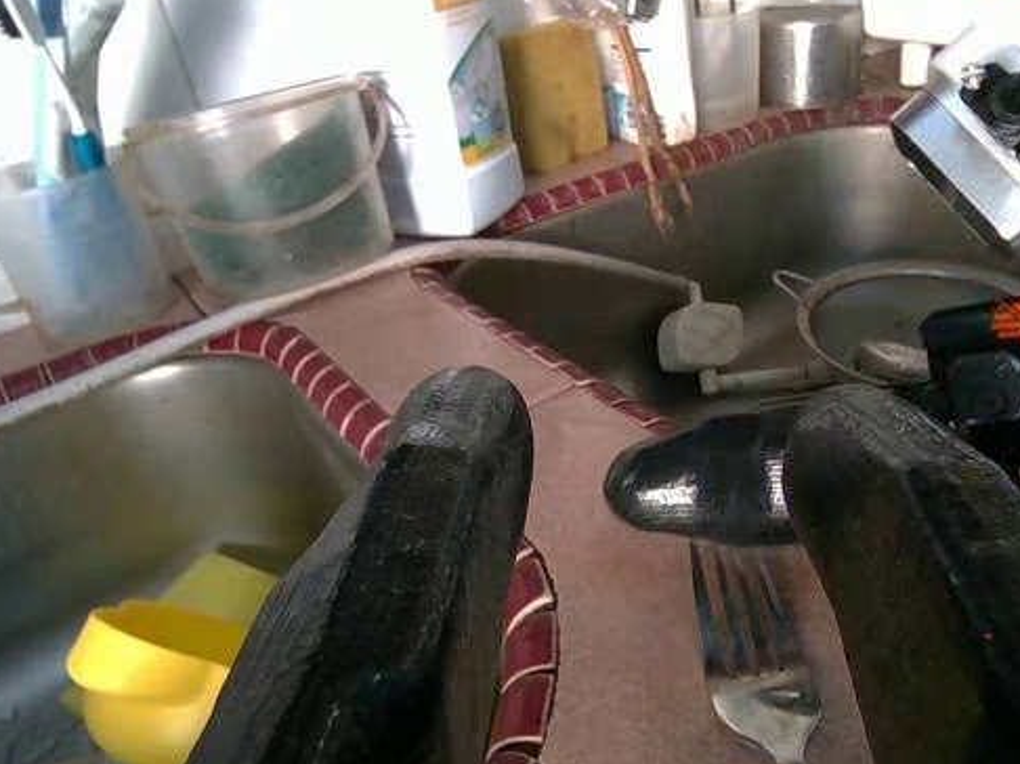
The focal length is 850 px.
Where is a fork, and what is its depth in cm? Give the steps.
Location: (762, 691)
Opposite edges: (716, 710), (810, 679)
Apparent size = √((810 - 716)² + (710 - 679)²) = 99 px
Actual size ≈ 2.3 cm
Depth = focal length × actual size / apparent size = 850 × 2.3 / 99 = 19.7 cm
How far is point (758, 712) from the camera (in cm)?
19.0
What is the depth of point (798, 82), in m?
0.65
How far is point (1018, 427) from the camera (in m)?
0.17
